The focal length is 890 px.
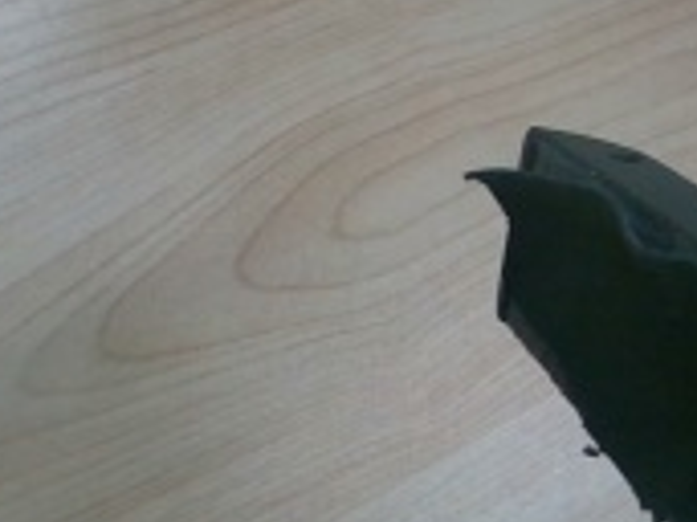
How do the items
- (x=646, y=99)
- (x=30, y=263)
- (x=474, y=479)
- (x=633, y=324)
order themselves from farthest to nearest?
(x=646, y=99) → (x=474, y=479) → (x=30, y=263) → (x=633, y=324)

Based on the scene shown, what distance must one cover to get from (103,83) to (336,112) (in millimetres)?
48

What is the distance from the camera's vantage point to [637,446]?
0.09 meters

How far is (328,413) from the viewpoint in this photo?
6.78 inches

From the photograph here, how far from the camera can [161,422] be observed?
0.16 meters

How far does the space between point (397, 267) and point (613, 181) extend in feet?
0.29

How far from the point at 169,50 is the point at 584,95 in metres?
0.09

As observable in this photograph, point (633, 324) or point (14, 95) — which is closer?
point (633, 324)

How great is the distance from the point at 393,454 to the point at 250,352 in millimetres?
33

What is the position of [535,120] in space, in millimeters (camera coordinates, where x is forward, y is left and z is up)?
(202, -39, 30)

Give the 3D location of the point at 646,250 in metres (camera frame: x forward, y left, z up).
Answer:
(0.090, -0.027, 0.001)

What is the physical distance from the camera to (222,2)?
18.2 centimetres

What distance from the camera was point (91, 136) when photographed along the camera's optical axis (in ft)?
0.55

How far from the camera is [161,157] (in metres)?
0.17

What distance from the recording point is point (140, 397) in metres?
0.16

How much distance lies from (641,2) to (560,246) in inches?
5.37

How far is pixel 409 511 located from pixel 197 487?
4.0cm

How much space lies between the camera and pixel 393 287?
182 mm

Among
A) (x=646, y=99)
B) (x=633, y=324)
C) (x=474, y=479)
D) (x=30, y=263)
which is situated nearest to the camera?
(x=633, y=324)

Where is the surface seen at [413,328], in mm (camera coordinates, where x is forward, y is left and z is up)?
(182, -12, -13)

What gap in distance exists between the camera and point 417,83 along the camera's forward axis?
7.63 inches

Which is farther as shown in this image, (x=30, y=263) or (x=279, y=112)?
(x=279, y=112)

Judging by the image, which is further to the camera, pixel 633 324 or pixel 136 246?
pixel 136 246
